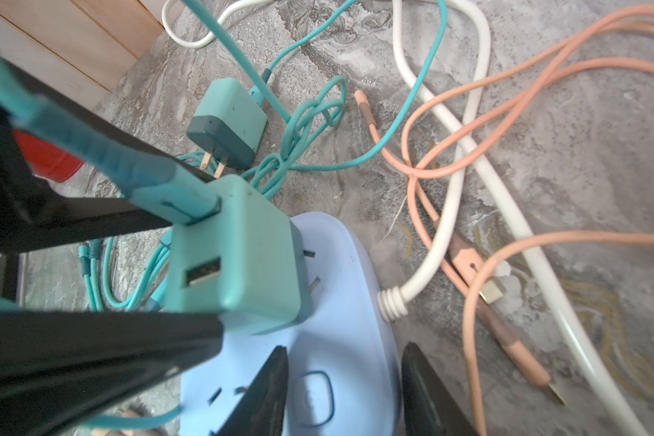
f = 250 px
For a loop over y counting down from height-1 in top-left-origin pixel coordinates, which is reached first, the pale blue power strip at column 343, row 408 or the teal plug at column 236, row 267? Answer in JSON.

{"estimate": "the pale blue power strip"}

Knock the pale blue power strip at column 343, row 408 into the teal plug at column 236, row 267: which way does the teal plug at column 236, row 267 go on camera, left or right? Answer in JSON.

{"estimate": "left"}

